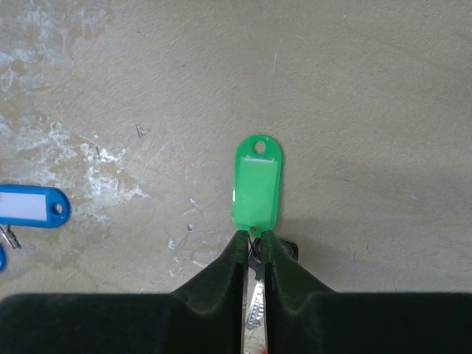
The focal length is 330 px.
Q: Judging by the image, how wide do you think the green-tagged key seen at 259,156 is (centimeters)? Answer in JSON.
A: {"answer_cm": 2}
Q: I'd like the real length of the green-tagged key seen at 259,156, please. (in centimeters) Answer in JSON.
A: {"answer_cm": 5}
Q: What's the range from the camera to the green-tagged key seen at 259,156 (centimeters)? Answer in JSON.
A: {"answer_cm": 15}
